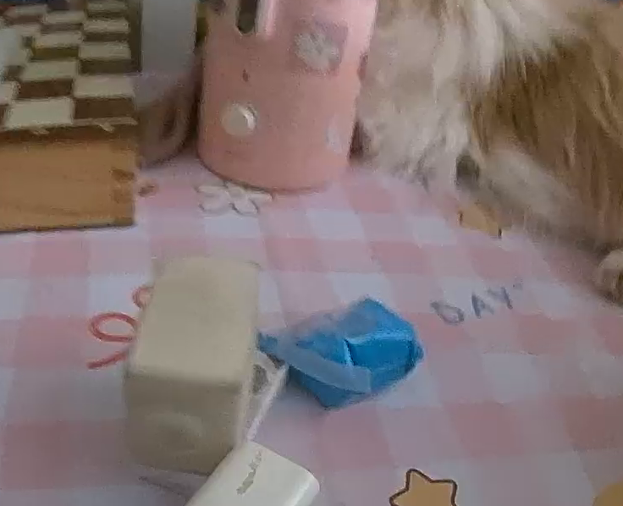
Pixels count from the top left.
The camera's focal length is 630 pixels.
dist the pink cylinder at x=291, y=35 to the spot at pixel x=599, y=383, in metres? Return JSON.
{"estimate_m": 0.207}
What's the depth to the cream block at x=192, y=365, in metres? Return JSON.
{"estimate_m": 0.148}
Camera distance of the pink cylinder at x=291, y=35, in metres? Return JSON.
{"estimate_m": 0.282}
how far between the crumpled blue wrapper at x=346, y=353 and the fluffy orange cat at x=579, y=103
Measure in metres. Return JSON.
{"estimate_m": 0.234}
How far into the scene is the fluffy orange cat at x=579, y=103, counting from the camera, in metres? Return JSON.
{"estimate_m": 0.342}
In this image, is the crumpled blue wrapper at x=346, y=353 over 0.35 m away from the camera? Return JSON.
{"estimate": false}
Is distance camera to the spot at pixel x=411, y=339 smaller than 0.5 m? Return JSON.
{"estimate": true}
